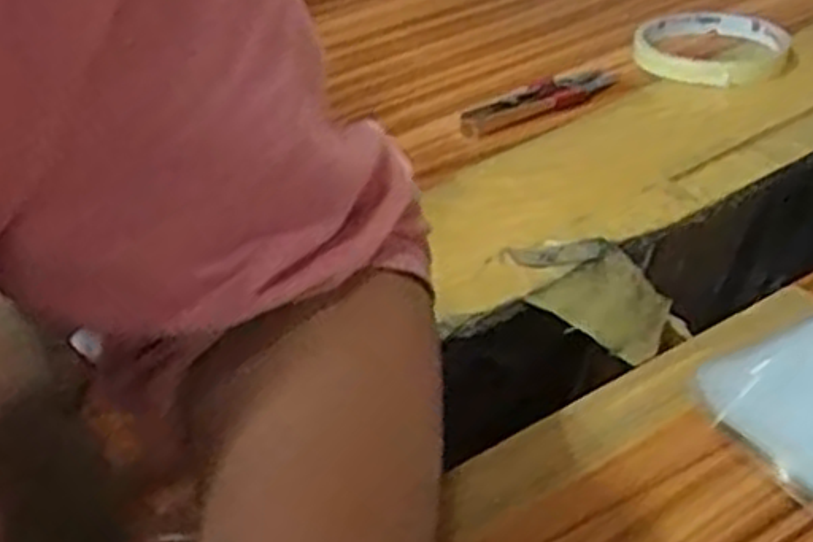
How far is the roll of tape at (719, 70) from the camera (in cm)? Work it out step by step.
Edges: (633, 40), (788, 57)
Physical size ≈ 8.8 cm
Size in the image = sqrt((788 - 633)^2 + (57 - 40)^2) = 156 px
Focal length ≈ 1040 px
Depth = focal length * physical size / size in the image = 1040 * 8.8 / 156 = 58.7 cm
